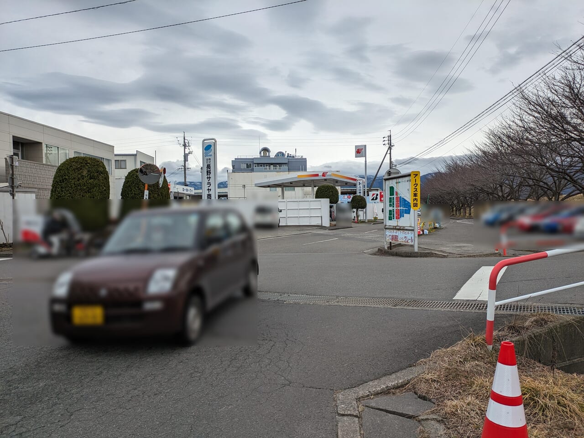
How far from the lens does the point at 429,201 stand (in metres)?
1.70

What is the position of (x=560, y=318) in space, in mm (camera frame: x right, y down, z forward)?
(4198, 1558, 6863)

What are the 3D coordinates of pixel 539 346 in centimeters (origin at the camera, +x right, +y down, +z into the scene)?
(360, 185, 638)

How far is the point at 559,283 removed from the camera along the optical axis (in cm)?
958

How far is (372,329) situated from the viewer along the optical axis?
24.5ft

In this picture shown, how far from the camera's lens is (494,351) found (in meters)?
5.81

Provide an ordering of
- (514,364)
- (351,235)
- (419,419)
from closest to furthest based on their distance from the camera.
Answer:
1. (514,364)
2. (419,419)
3. (351,235)

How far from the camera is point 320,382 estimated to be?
5754mm

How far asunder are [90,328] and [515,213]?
561 mm

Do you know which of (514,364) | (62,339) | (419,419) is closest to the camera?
(62,339)

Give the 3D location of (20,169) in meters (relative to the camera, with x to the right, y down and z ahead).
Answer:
(-18.16, -3.29, 29.30)

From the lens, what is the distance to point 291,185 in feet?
9.79

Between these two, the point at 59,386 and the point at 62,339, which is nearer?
the point at 62,339

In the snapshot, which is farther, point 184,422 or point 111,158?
point 111,158

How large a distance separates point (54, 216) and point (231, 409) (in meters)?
5.10

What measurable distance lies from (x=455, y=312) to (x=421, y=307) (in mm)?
668

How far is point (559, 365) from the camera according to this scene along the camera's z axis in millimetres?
6953

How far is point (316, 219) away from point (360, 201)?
40387 mm

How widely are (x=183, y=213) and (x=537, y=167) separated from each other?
1.28 meters

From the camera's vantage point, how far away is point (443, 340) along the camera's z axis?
6.75 metres

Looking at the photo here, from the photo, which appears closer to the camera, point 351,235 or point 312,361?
point 312,361

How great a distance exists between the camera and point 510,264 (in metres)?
5.40

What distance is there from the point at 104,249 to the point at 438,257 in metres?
15.6
